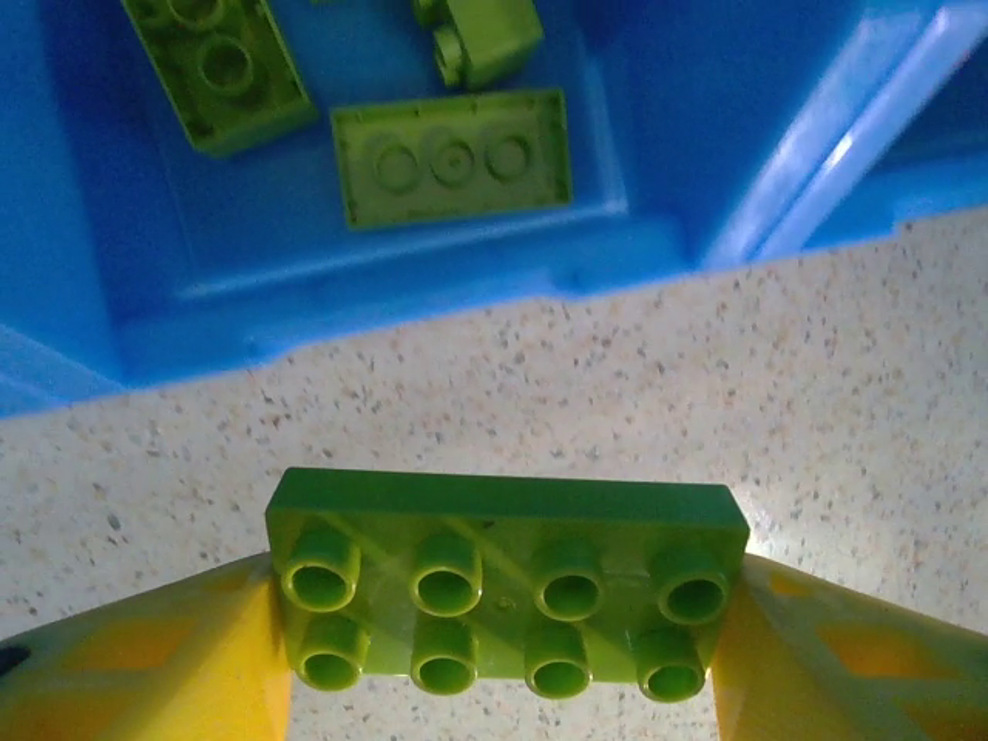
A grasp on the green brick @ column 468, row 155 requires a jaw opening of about 3.2 centimeters.
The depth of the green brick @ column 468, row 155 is 16.9 centimeters.
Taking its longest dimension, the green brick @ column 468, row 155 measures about 6.4 centimeters.
